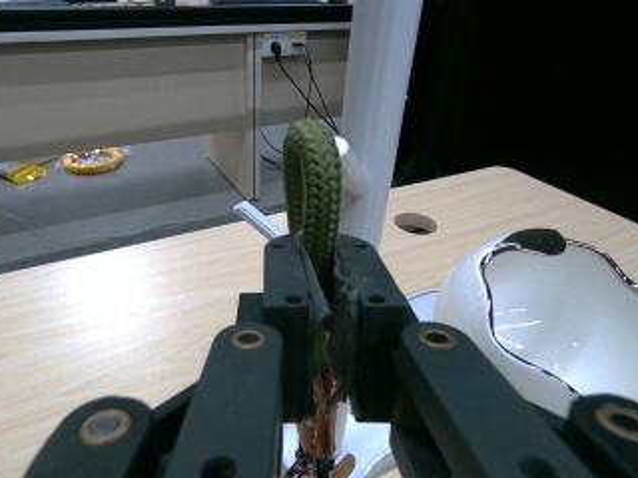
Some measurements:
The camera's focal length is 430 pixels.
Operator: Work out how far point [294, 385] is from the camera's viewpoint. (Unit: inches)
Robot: 3.2in
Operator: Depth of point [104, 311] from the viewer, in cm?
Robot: 35.0cm
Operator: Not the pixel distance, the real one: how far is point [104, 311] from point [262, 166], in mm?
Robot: 1613mm
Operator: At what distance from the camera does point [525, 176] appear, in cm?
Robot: 64.9cm
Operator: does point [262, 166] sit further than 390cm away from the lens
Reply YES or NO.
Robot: NO
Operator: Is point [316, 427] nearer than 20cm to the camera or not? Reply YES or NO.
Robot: YES
